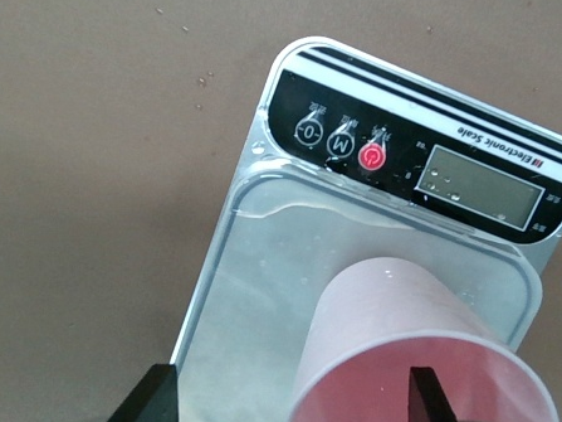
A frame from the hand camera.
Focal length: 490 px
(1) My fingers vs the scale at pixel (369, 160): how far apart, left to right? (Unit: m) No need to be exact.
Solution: right by 0.03 m
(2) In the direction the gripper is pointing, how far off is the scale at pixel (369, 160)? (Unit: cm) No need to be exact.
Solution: 5 cm
